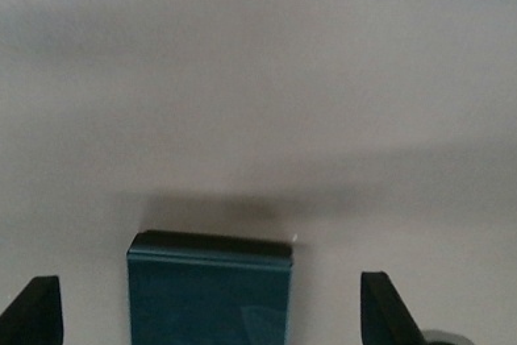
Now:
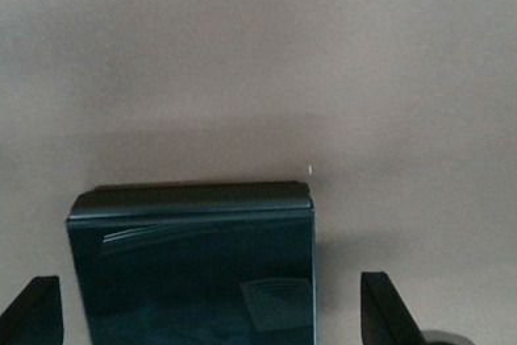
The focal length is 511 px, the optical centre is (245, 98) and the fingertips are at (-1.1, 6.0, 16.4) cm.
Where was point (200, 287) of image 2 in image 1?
[211, 308]
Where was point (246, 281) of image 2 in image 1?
[245, 306]
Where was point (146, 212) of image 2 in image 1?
[180, 254]
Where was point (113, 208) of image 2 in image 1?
[158, 248]
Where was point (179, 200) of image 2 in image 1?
[204, 247]
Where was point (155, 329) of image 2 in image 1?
[176, 335]
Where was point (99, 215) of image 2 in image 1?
[149, 251]
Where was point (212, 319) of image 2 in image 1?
[217, 332]
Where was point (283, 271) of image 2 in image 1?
[270, 303]
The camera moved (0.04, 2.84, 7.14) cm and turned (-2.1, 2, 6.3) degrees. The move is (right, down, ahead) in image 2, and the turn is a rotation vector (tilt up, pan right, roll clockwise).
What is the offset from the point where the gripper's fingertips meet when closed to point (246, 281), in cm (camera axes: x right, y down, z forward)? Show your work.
Match in image 1: (245, 306)
Lens distortion: small
With the camera's turn undone = (245, 306) rotated by (2.1, -2, -6.3) degrees = (249, 284)
Parallax in x = 249 - 246 = 3 px, too small to triangulate
Estimated depth ≈ 15.2 cm
Right of the camera = (x - centre x) · depth / focal length = (246 - 245) · 15.2 / 511 = 0.0 cm
Down from the camera = (y - centre y) · depth / focal length = (281 - 98) · 15.2 / 511 = 5.4 cm
From the fingertips = (right, down, depth) - fingertips = (0.0, 5.4, 15.2) - (-1.1, 6.0, 16.4) = (1.1, -0.6, -1.2) cm
Would the fingertips close on that exact spot? yes
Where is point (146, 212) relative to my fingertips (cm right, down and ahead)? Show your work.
Match in image 1: (180, 254)
Lens distortion: small
With the camera's turn undone = (180, 254) rotated by (2.1, -2, -6.3) degrees = (179, 242)
Parallax in x = 179 - 146 = 33 px
Pixels from centre = 179 - 245 = -66 px
Depth = (focal length · move right - pixels from centre · move ahead) / parallax = (511 · 0.04 - (-66) · 7.14) / 33 = (20.44 - (-471.24)) / 33 = 491.68 / 33 = 14.9 cm
Right of the camera = (x - centre x) · depth / focal length = (146 - 245) · 14.9 / 511 = -2.9 cm
Down from the camera = (y - centre y) · depth / focal length = (212 - 98) · 14.9 / 511 = 3.3 cm
From the fingertips = (right, down, depth) - fingertips = (-2.9, 3.3, 14.9) - (-1.1, 6.0, 16.4) = (-1.8, -2.7, -1.5) cm
Would the fingertips close on that exact spot? no
